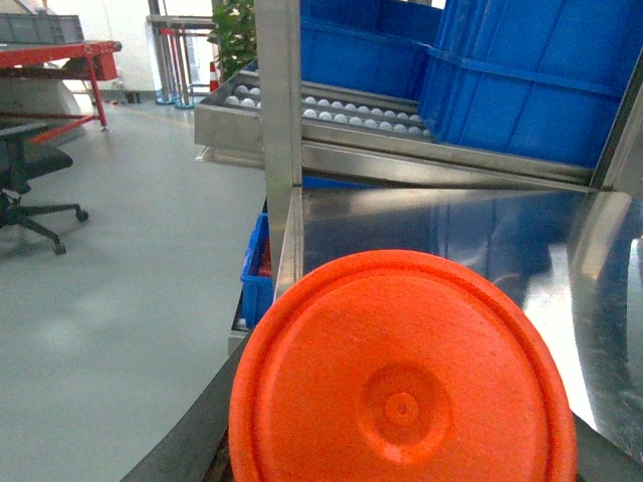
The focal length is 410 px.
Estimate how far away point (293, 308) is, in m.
0.065
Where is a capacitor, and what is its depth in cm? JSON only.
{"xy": [403, 383], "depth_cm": 6.4}
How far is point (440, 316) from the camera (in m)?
0.063
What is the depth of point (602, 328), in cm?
41.9
